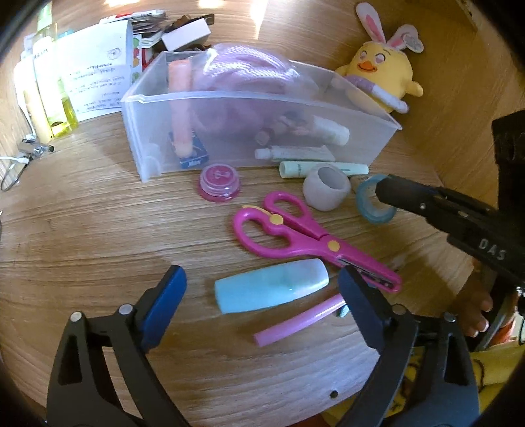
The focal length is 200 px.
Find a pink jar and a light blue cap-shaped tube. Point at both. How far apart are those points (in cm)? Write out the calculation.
Pink jar: pixel (218, 181), depth ~ 14.9 cm
Light blue cap-shaped tube: pixel (270, 288), depth ~ 11.1 cm
Difference across the image ~ 7.7 cm
Depth difference = 14.9 - 11.1 = 3.8 cm
Straight-line distance = sqrt(difference across the image**2 + depth difference**2) = sqrt(7.7**2 + 3.8**2) = 8.6 cm
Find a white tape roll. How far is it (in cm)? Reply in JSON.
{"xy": [326, 190], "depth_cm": 15.4}
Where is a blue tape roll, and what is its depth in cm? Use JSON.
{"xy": [368, 205], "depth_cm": 14.9}
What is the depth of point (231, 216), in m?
0.15
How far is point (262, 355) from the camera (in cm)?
9.8
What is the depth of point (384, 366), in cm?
4.0
